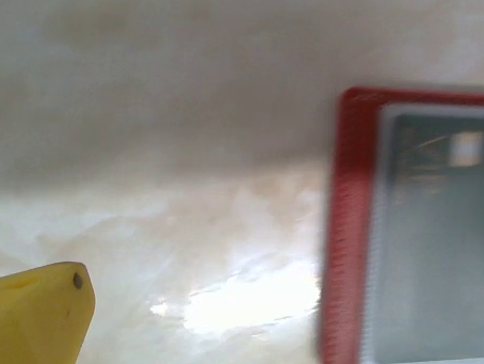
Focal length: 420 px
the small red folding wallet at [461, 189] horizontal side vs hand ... right
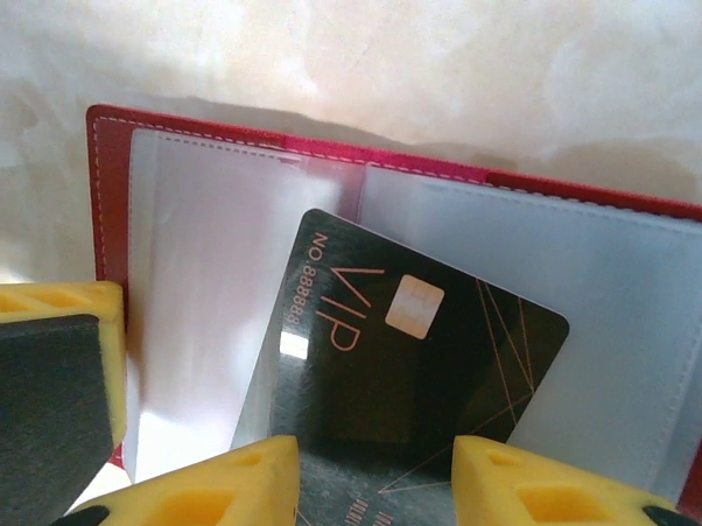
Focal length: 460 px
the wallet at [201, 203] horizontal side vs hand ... left
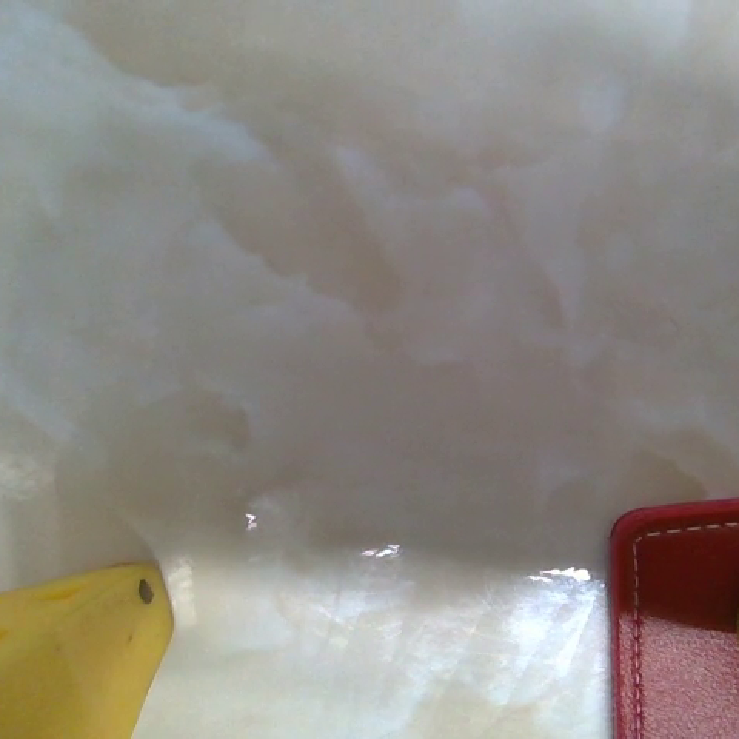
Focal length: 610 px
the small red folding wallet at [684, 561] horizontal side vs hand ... right
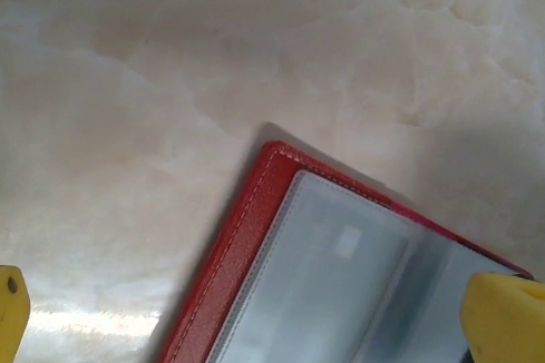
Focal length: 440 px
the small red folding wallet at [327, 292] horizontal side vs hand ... right
